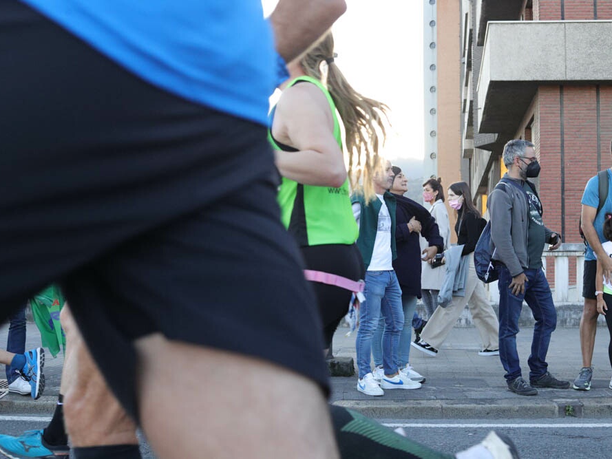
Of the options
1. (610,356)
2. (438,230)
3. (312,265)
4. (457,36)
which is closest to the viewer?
(312,265)

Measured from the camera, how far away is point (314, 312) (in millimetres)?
1036

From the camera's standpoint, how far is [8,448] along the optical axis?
3.80 metres

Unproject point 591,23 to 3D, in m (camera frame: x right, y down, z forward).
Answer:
(6.24, -4.51, 17.29)

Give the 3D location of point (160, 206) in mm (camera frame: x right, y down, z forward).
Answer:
(-180, -29, 981)

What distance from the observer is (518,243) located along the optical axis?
282 inches

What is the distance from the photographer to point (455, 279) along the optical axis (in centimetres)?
922

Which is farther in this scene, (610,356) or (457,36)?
(457,36)

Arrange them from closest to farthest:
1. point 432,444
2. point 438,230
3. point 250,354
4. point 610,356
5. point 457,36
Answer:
point 250,354 → point 432,444 → point 610,356 → point 438,230 → point 457,36

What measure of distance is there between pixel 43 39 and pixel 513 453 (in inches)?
50.1

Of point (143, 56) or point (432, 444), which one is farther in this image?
point (432, 444)

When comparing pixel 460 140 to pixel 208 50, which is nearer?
pixel 208 50

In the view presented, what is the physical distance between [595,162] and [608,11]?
3.44 meters

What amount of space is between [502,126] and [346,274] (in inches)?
850

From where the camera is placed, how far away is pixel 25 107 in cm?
93

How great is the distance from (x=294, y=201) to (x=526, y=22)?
1608 centimetres

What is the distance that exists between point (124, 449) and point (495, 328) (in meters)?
8.38

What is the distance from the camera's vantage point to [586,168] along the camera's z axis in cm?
1777

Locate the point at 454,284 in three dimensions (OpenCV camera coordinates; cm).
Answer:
(171, 64, 919)

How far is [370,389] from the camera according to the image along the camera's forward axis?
6.76 meters

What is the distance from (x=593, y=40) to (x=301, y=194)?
16.4 m

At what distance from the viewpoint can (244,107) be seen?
106 centimetres

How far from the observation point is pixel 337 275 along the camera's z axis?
2721 mm
